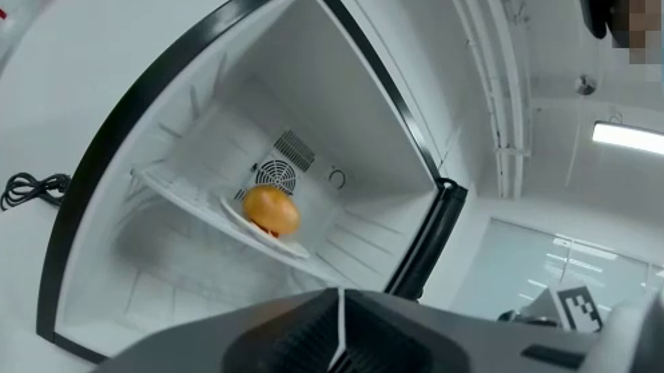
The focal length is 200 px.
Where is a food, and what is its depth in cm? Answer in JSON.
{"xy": [269, 206], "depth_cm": 26.8}
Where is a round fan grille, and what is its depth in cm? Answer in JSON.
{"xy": [274, 173], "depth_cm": 37.4}
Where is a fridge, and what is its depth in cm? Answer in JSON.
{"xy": [274, 92], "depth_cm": 34.4}
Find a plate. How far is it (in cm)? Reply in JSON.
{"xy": [271, 242], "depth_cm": 24.0}
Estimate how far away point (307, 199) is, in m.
0.433
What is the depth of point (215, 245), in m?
0.329
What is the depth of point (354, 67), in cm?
21.7
